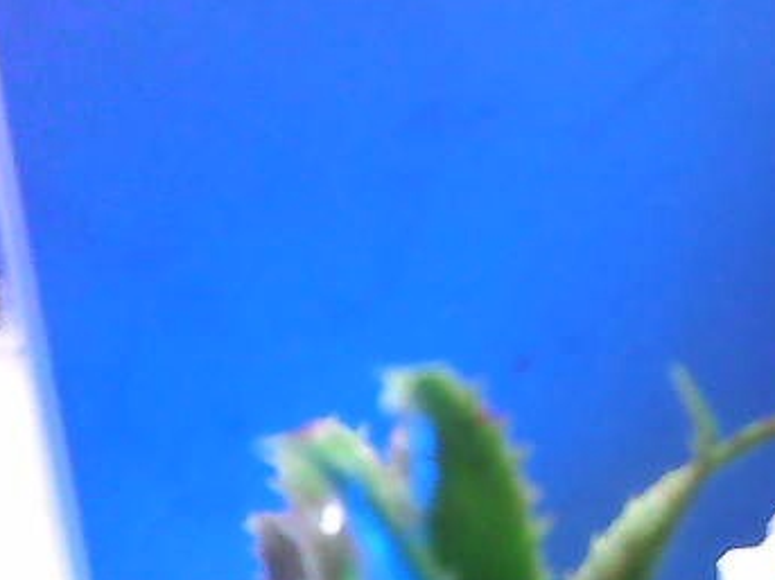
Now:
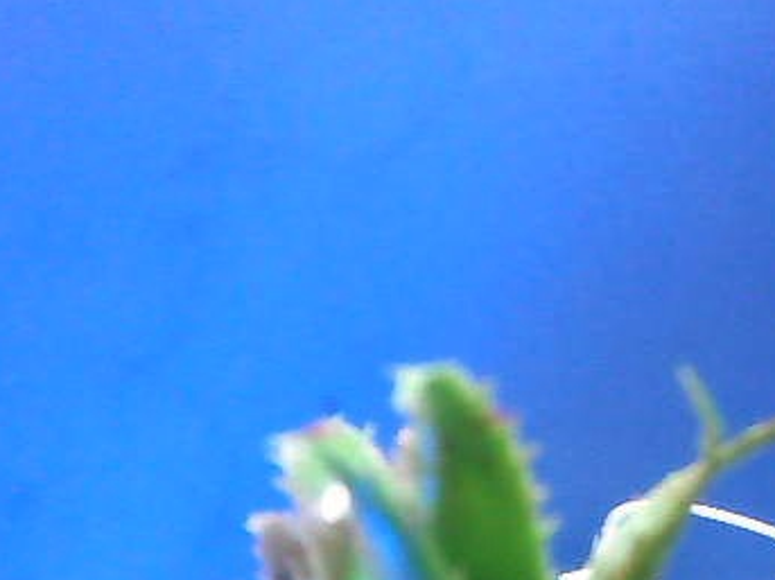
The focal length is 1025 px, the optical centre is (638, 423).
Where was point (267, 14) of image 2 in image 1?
out of view
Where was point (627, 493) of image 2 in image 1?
out of view
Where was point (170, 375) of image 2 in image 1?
[383, 331]
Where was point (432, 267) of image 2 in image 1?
[634, 247]
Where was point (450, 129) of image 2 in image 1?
[667, 111]
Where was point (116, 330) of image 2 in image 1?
[339, 284]
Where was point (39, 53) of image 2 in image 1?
[292, 15]
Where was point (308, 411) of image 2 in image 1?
[503, 376]
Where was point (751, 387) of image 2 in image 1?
out of view
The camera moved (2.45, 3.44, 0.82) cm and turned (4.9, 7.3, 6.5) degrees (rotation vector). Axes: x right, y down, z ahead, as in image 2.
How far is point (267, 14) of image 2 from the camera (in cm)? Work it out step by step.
Match in image 1: out of view, so can't triangulate
Estimated depth ≈ 43.5 cm
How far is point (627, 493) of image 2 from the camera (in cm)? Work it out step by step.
Match in image 1: out of view, so can't triangulate
Estimated depth ≈ 51.3 cm
